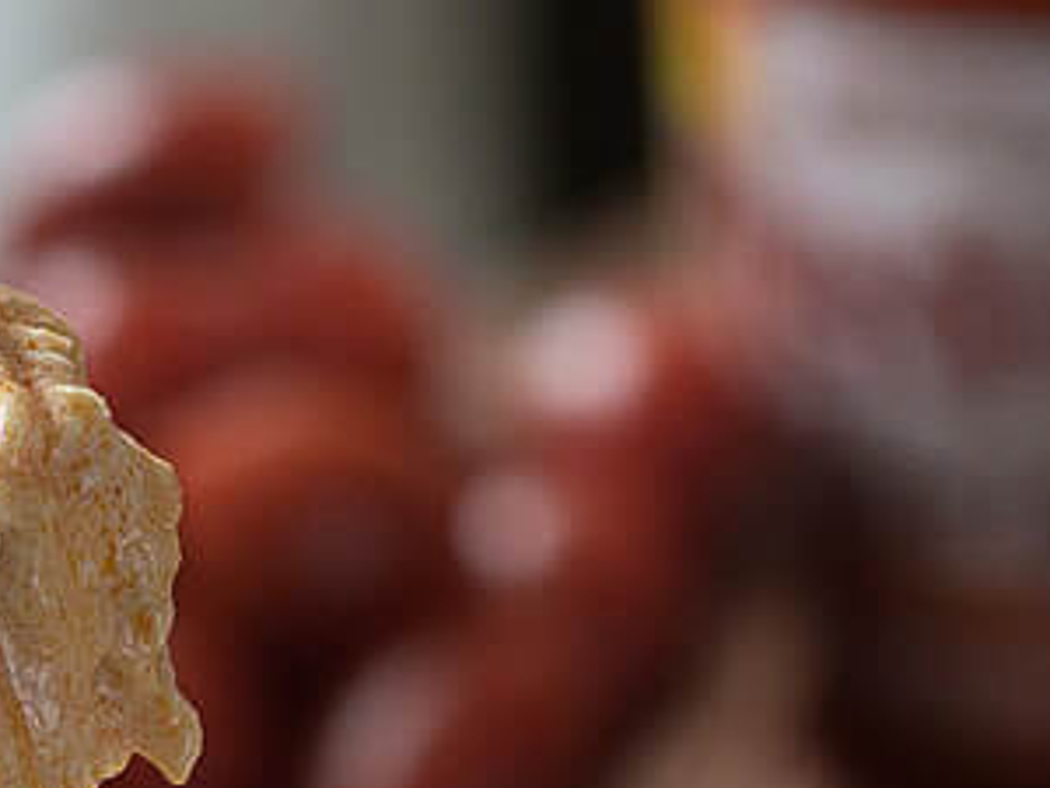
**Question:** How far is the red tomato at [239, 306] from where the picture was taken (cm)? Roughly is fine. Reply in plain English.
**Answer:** Somewhere near 53 centimeters.

